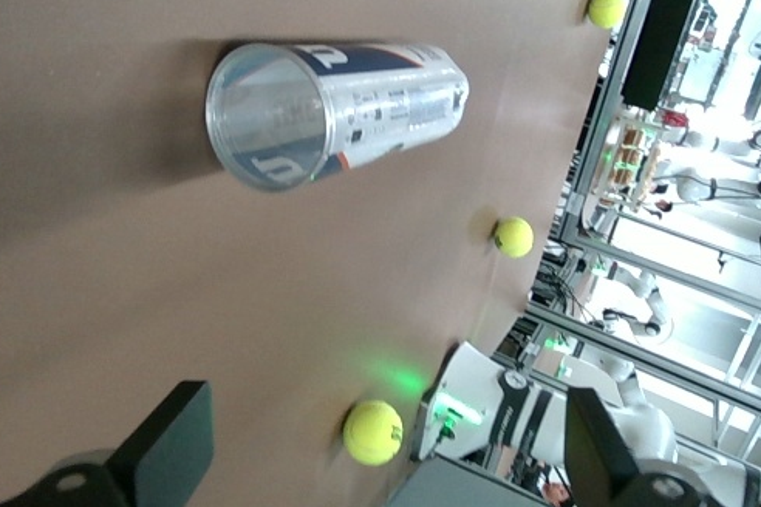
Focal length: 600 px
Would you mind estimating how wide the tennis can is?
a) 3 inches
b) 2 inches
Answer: a
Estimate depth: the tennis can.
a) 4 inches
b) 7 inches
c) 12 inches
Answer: c
